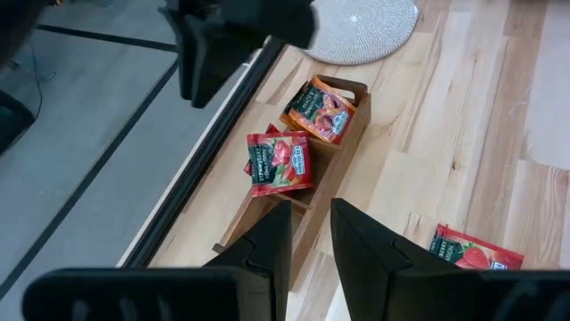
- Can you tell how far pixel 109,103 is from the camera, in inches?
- 79.3 in
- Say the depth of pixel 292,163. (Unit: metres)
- 0.320 m
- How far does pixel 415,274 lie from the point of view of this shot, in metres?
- 0.055 m
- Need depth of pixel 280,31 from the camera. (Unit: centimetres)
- 17.5 cm
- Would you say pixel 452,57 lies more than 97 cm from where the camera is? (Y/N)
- N
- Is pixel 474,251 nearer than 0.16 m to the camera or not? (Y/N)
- N
